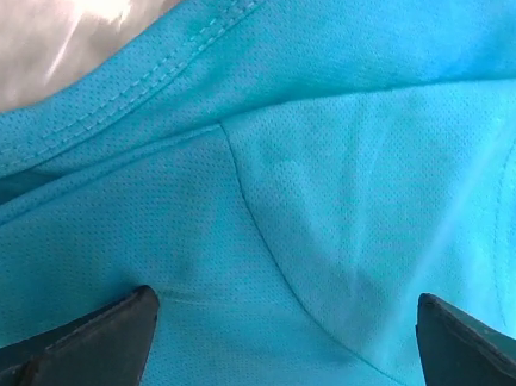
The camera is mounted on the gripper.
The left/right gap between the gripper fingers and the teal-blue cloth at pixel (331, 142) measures 0.016 m right.
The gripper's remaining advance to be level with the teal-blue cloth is 0.045 m.
